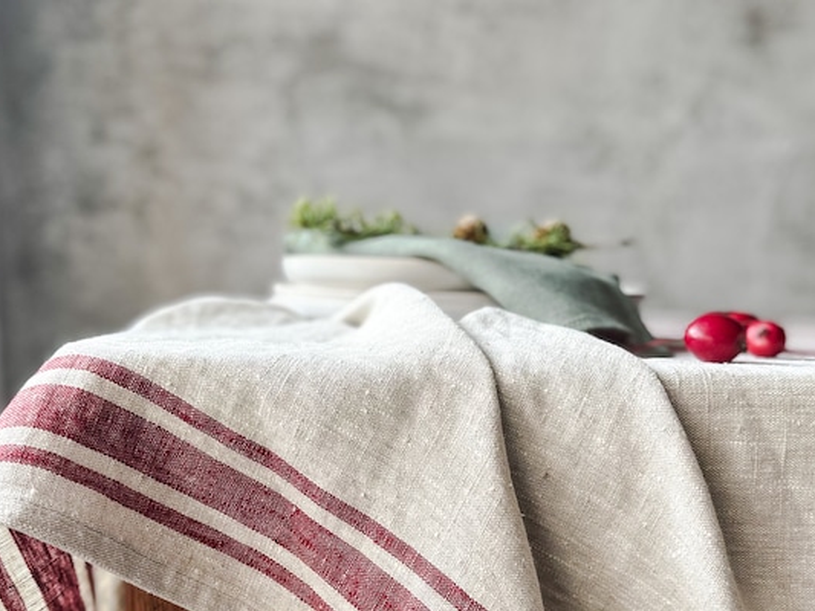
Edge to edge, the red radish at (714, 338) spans 0.036 metres.
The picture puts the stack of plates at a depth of 1.009 metres.
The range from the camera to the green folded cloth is 0.944 metres.
